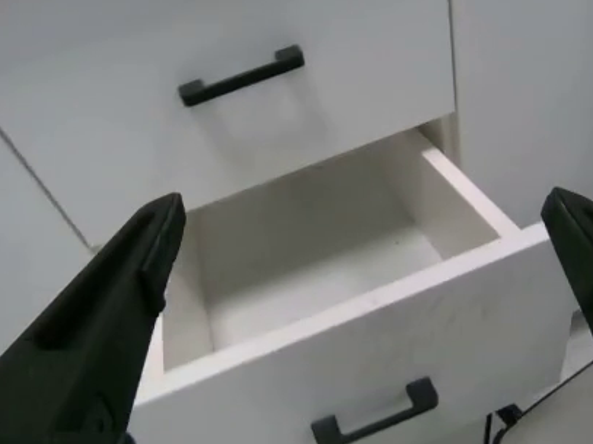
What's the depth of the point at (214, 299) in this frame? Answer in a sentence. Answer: The estimated depth of the point at (214, 299) from the camera is 60.8 centimetres.
